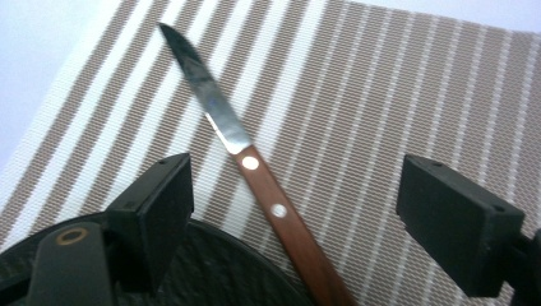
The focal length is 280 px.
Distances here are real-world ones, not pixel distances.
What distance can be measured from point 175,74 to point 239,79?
0.133 ft

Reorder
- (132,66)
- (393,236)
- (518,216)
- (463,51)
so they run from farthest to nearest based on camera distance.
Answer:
(132,66)
(463,51)
(393,236)
(518,216)

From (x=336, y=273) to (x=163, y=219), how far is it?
8.7 cm

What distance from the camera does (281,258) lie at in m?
0.13

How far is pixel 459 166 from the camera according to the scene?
137mm

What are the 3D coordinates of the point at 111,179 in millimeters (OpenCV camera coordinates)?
(-90, 15, 156)

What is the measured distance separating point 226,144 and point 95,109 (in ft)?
0.29

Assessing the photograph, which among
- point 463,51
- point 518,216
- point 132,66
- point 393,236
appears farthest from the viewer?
point 132,66

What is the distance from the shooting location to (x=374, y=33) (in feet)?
0.53

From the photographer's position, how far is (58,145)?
6.54 inches

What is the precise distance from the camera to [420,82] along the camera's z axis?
0.15 metres

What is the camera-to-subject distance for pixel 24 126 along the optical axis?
6.78 inches

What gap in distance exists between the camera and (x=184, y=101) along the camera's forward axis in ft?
0.54

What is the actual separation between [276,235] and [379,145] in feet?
0.23

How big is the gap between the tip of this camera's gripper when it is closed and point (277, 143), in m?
0.04

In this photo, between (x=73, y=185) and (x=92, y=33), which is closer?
(x=73, y=185)

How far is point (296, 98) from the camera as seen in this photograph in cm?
15.6

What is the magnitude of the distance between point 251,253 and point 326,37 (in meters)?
0.13

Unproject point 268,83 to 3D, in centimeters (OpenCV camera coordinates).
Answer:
(-0.1, -4.0, 16.1)

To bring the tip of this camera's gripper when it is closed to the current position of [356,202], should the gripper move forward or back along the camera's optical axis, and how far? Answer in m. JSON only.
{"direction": "forward", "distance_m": 0.025}

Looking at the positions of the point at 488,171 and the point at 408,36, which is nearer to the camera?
the point at 488,171

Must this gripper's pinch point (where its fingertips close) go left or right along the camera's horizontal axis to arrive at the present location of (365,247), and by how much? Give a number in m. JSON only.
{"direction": "right", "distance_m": 0.037}

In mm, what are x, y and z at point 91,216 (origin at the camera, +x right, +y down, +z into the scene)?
(-69, 24, 106)

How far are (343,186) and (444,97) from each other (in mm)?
73

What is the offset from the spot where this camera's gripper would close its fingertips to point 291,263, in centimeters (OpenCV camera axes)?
(0.1, 4.6, 1.9)

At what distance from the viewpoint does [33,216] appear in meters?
0.16
